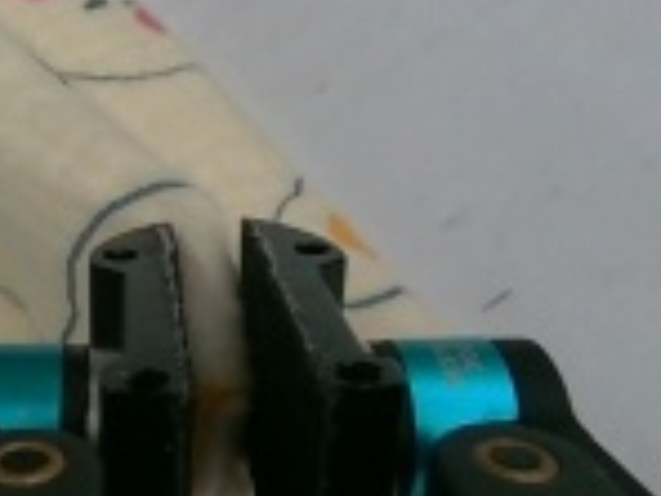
What's the distance to the spot at <395, 216> from the camera position? No need to be exact. Tell me briefly.

The camera sees the spot at <395, 216> at a depth of 16 centimeters.

Quick one: the spot at <614, 230> nearer the lens than the spot at <252, 440>? (Y/N)

N

Measure how far the spot at <279, 29> and the spot at <252, 440> are from each other. No need to be exact. Tell me briefly.

Measured in 3D, the distance from the spot at <279, 29> to the spot at <252, 440> is 10 centimeters.

